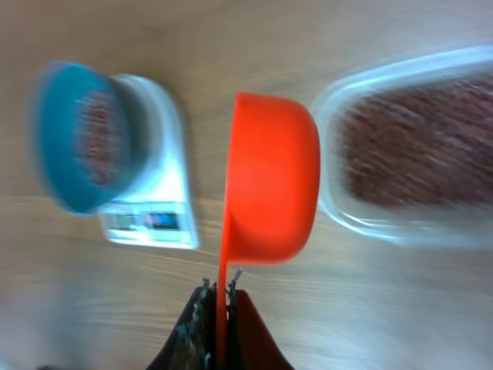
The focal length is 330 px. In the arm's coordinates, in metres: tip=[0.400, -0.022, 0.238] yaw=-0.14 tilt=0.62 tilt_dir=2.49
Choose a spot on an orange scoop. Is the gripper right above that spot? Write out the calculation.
Orange scoop: at (271, 190)
Where the gripper would land: (366, 197)
Error right in the image ≈ 0.007 m (measured in the arm's xy plane; from this camera angle, the point appears left of the landing spot)
Error up in the image ≈ 0.032 m
Image right, in the arm's axes = (cos(yaw), sin(yaw)) = (cos(-0.14), sin(-0.14)) = (0.990, -0.140)
Image up, in the arm's axes = (-sin(yaw), cos(yaw)) = (0.140, 0.990)
Move = error right · image right + error up · image up = 0.007 · (0.990, -0.140) + 0.032 · (0.140, 0.990) = (0.011, 0.031) m
New position = tip + move = (0.400, -0.022) + (0.011, 0.031) = (0.411, 0.009) m
Distance to move = √(0.011² + 0.031²) = 0.033 m
Lined up (within 0.02 m)? 0.033 ≥ 0.02, so no
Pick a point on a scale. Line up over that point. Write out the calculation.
Scale: at (146, 217)
Where the gripper would land: (366, 197)
Error right in the image ≈ -0.272 m
Error up in the image ≈ -0.057 m
Image right, in the arm's axes = (cos(yaw), sin(yaw)) = (cos(-0.14), sin(-0.14)) = (0.990, -0.140)
Image up, in the arm's axes = (-sin(yaw), cos(yaw)) = (0.140, 0.990)
Move = error right · image right + error up · image up = -0.272 · (0.990, -0.140) + (-0.057) · (0.140, 0.990) = (-0.277, -0.018) m
New position = tip + move = (0.400, -0.022) + (-0.277, -0.018) = (0.123, -0.040) m
Distance to move = √((-0.277)² + (-0.018)²) = 0.278 m
Already lined up (within 0.02 m)? 0.278 ≥ 0.02, so no
